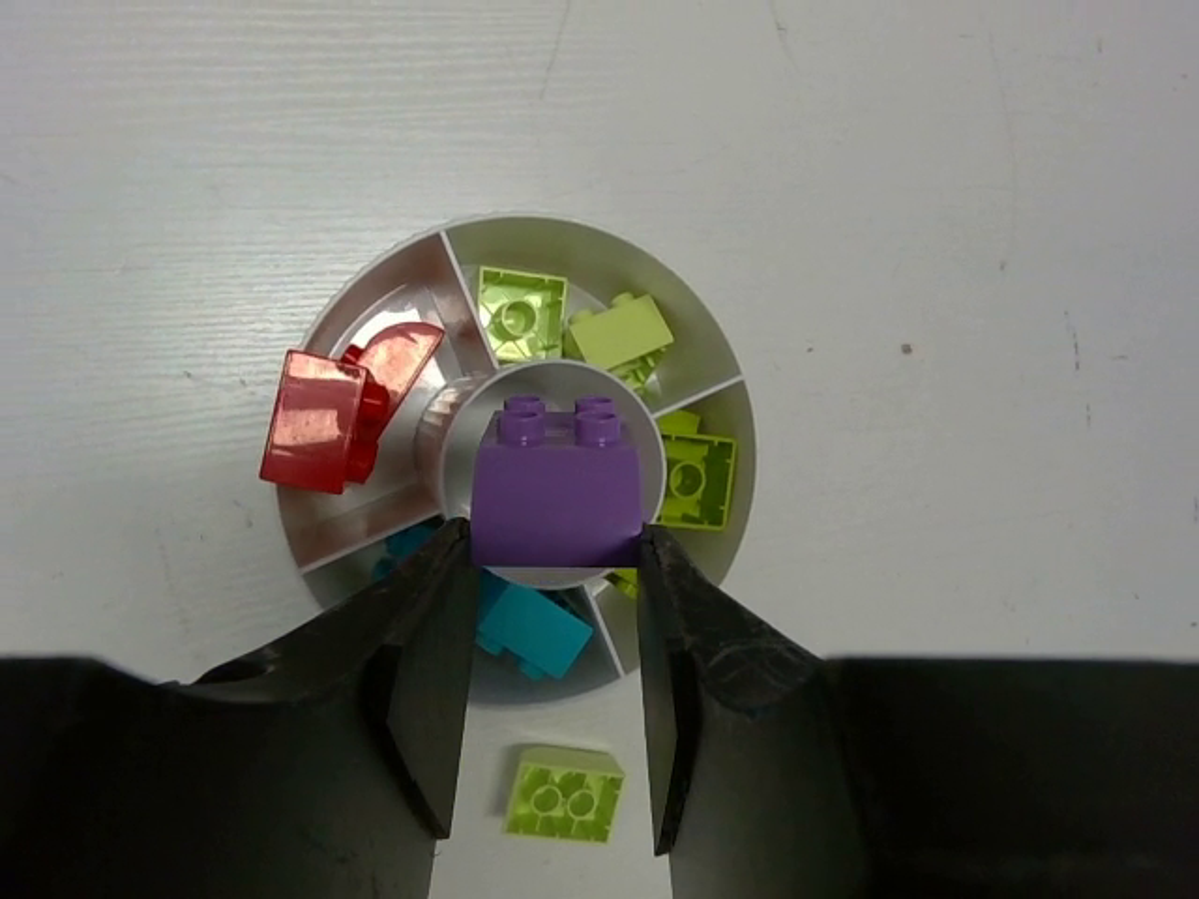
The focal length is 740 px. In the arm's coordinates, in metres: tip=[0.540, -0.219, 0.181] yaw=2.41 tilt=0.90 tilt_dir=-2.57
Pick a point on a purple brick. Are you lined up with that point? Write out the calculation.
Purple brick: pixel (555, 501)
Going straight down, the gripper lands at: (559, 539)
Gap right in the image ≈ -0.002 m
Gap up in the image ≈ 0.008 m
Image right, in the arm's axes = (cos(yaw), sin(yaw)) = (cos(2.41), sin(2.41)) = (-0.744, 0.668)
Image up, in the arm's axes = (-sin(yaw), cos(yaw)) = (-0.668, -0.744)
Move = gap right × image right + gap up × image up = -0.002 × (-0.744, 0.668) + 0.008 × (-0.668, -0.744) = (-0.004, -0.007) m
Target = tip + move = (0.540, -0.219) + (-0.004, -0.007) = (0.536, -0.226) m
Length of the move = √((-0.004)² + (-0.007)²) = 0.008 m
Lined up (within 0.02 m)? 0.008 < 0.02, so yes
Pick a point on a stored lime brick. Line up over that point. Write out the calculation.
Stored lime brick: pixel (564, 796)
Going straight down, the gripper lands at: (559, 539)
Gap right in the image ≈ 0.045 m
Gap up in the image ≈ -0.131 m
Image right, in the arm's axes = (cos(yaw), sin(yaw)) = (cos(2.41), sin(2.41)) = (-0.744, 0.668)
Image up, in the arm's axes = (-sin(yaw), cos(yaw)) = (-0.668, -0.744)
Move = gap right × image right + gap up × image up = 0.045 × (-0.744, 0.668) + (-0.131) × (-0.668, -0.744) = (0.054, 0.128) m
Target = tip + move = (0.540, -0.219) + (0.054, 0.128) = (0.594, -0.091) m
Length of the move = √(0.054² + 0.128²) = 0.139 m
Lined up already (within 0.02 m)? 0.139 ≥ 0.02, so no
